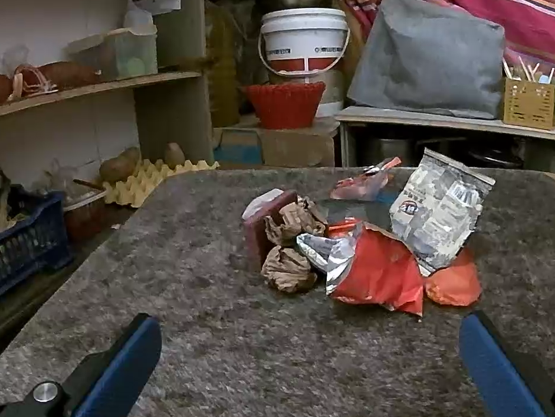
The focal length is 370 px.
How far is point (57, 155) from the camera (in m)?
0.732
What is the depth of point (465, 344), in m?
0.103
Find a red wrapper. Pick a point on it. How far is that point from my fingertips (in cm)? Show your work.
Where the fingertips would meet: at (307, 310), depth ≈ 13.1 cm
Red wrapper: at (384, 276), depth ≈ 27.8 cm
Ahead = object depth - fingertip depth = 27.8 - 13.1 = 14.7 cm
Right of the fingertips ≈ 6.0 cm
Down from the fingertips ≈ 1.3 cm
Straight-line distance = √(ahead² + right² + down²) = √(14.7² + 6.0² + 1.3²) = 15.9 cm
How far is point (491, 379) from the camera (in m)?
0.084
